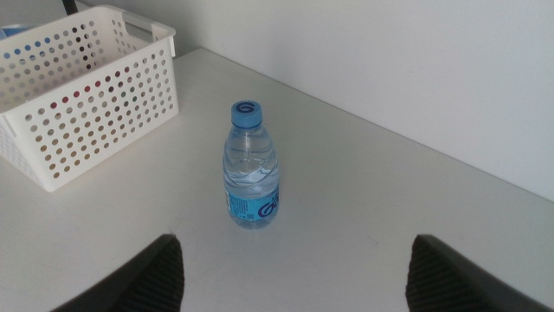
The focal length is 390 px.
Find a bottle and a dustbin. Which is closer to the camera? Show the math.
Bottle: pixel (252, 169), depth ≈ 42.7 cm
Dustbin: pixel (86, 95), depth ≈ 50.7 cm
Comparison: 42.7 < 50.7
Closer: bottle
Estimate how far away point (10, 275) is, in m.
0.456
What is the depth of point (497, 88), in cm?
50.2
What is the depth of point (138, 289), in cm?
8.5
